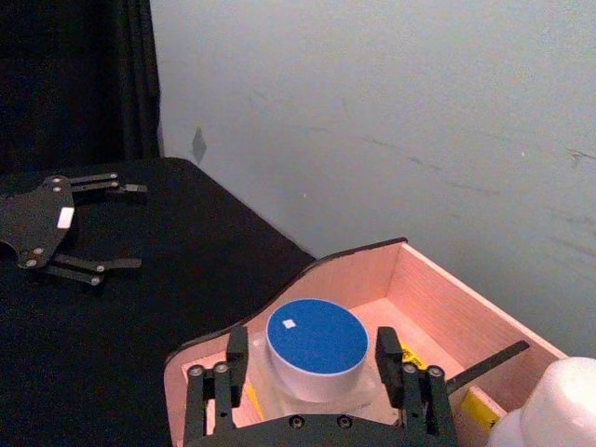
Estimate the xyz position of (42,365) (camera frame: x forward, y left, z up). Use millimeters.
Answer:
(315, 220, -123)

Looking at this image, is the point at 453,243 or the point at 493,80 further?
the point at 453,243

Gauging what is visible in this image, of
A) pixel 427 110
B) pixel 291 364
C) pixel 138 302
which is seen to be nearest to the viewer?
pixel 291 364

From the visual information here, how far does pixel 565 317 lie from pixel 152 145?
869mm

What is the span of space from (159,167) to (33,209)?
1.604 ft

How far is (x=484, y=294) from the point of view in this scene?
0.319 metres

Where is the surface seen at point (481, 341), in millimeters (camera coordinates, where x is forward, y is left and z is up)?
(235, -120, -76)

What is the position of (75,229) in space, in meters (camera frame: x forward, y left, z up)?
(0.278, 0.168, -0.004)

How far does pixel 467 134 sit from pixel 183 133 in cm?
63.6

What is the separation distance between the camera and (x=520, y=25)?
0.815ft

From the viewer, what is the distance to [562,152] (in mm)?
247

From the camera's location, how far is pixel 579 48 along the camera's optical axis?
22.7cm

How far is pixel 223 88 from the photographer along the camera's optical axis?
0.602 metres

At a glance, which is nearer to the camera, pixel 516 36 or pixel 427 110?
pixel 516 36

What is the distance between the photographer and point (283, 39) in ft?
1.484

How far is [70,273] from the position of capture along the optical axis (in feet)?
0.819

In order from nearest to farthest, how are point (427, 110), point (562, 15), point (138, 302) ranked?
point (562, 15) < point (427, 110) < point (138, 302)

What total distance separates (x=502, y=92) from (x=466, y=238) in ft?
0.401

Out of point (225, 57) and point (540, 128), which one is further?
point (225, 57)

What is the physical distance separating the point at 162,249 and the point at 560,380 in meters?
0.457

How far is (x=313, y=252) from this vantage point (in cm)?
51.3

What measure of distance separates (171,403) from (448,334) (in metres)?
0.195

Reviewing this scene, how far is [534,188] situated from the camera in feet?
0.875
